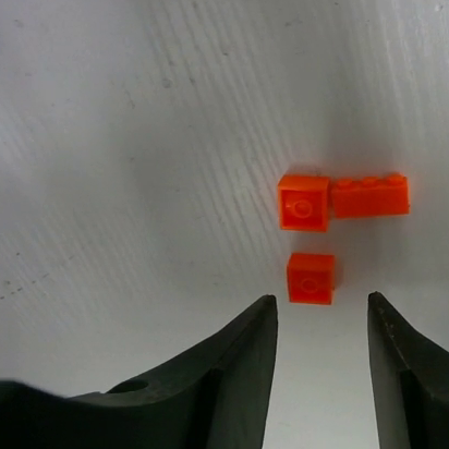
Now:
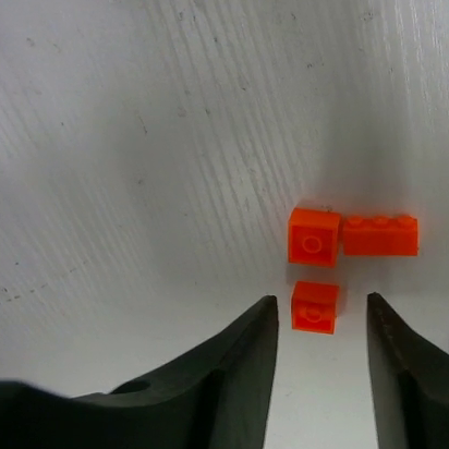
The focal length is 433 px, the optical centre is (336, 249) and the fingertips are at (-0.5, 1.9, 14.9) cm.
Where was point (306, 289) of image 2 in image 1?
[300, 260]
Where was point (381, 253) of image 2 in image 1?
[372, 213]
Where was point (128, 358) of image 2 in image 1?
[129, 348]
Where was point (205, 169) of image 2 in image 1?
[195, 142]
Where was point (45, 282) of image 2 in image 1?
[46, 272]
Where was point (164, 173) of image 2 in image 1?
[155, 150]
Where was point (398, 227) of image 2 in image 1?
[387, 185]
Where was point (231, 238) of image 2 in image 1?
[224, 211]
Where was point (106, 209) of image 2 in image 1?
[101, 192]
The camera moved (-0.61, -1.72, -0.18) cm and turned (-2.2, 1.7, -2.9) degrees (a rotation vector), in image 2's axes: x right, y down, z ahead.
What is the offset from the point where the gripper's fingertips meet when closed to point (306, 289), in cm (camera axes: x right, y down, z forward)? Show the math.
Match in image 1: (300, 260)
Lens distortion: small
With the camera's turn undone = (300, 260) rotated by (2.2, -1.7, 2.9) degrees = (287, 241)
Disparity in y = 241 − 289 = -48 px
Pixels from centre = 241 − 249 = -8 px
Depth = (focal length × move down − pixels from centre × move ahead) / disparity = (433 × (-1.72) − (-8) × (-0.18)) / (-48) = (-744.76 − 1.44) / (-48) = -746.2 / (-48) = 15.5 cm
Right of the camera = (x − centre x) × depth / focal length = (306 − 336) × 15.5 / 433 = -1.1 cm
Down from the camera = (y − centre y) × depth / focal length = (289 − 249) × 15.5 / 433 = 1.4 cm
From the fingertips = (right, down, depth) − fingertips = (-1.1, 1.4, 15.5) − (-0.5, 1.9, 14.9) = (-0.6, -0.5, 0.6) cm
Would the fingertips close on that exact spot? maybe
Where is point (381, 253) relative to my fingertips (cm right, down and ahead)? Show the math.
Match in image 1: (372, 213)
Lens distortion: small
With the camera's turn undone = (372, 213) rotated by (2.2, -1.7, 2.9) degrees = (361, 198)
Disparity in y = 198 − 253 = -55 px
Pixels from centre = 198 − 249 = -51 px
Depth = (focal length × move down − pixels from centre × move ahead) / disparity = (433 × (-1.72) − (-51) × (-0.18)) / (-55) = (-744.76 − 9.18) / (-55) = -753.94 / (-55) = 13.7 cm
Right of the camera = (x − centre x) × depth / focal length = (381 − 336) × 13.7 / 433 = 1.4 cm
Down from the camera = (y − centre y) × depth / focal length = (253 − 249) × 13.7 / 433 = 0.1 cm
From the fingertips = (right, down, depth) − fingertips = (1.4, 0.1, 13.7) − (-0.5, 1.9, 14.9) = (1.9, -1.8, -1.2) cm
Would the fingertips close on that exact spot? no
